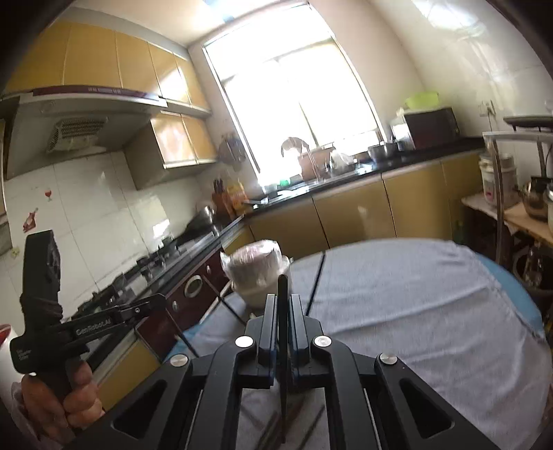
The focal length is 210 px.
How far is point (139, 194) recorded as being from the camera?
3.866 feet

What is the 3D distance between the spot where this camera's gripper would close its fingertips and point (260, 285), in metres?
0.404

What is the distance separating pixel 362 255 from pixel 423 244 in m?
0.200

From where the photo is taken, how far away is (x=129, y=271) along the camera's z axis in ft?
3.196

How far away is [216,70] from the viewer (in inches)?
57.33

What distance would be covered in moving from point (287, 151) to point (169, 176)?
33.68 inches

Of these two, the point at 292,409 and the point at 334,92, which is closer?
the point at 292,409

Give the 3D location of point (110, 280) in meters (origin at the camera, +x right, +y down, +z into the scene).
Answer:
(-0.898, 0.189, 0.853)

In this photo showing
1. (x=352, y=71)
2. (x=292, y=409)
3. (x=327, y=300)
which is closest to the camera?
(x=292, y=409)

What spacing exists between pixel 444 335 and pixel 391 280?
0.219 meters

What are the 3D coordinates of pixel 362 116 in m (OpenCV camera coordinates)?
(0.679, -1.056, 1.439)

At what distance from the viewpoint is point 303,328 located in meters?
0.087

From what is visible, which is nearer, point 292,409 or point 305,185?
point 292,409

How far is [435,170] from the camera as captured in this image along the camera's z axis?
937mm

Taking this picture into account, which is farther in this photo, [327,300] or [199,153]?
[199,153]

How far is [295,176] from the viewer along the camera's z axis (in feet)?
5.737

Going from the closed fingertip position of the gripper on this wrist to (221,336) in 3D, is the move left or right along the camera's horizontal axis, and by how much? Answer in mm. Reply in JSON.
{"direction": "left", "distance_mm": 160}

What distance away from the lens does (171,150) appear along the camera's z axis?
1.133 m

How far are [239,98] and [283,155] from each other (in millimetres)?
798

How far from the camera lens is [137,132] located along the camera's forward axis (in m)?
0.979

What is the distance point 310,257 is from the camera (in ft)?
2.533

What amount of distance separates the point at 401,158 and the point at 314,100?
2.899ft

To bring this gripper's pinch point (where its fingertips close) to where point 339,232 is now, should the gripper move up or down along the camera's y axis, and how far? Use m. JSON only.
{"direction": "up", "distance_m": 0.104}

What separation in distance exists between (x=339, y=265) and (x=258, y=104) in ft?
5.318

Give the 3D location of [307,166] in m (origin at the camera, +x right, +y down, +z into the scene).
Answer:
(0.216, -0.604, 1.571)

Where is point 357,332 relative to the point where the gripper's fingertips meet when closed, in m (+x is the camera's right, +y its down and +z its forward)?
(0.149, 0.134, 0.238)

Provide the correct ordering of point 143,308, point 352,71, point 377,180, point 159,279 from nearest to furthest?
point 143,308 → point 159,279 → point 377,180 → point 352,71
